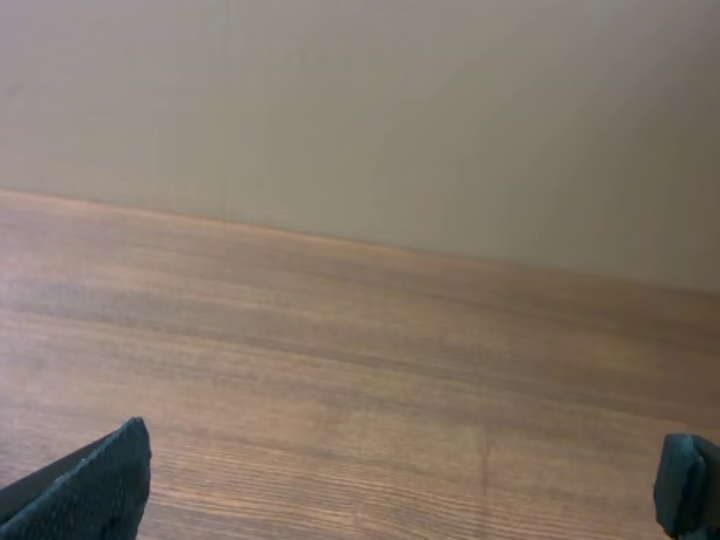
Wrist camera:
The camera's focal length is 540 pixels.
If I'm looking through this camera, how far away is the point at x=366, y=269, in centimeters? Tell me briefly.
Along the camera's viewing axis, the point at x=366, y=269 is 57.4 centimeters out.

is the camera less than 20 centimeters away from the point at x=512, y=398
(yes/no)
no

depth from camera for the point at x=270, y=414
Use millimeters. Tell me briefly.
The point at x=270, y=414 sits 368 millimeters from the camera.

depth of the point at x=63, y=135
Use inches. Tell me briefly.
In camera coordinates, the point at x=63, y=135 has a depth of 24.8 inches.

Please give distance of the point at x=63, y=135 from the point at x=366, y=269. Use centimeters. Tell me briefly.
The distance of the point at x=63, y=135 from the point at x=366, y=269 is about 37.5 centimeters.

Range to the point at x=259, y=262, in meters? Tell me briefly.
In camera coordinates, the point at x=259, y=262 has a depth of 0.562 meters.

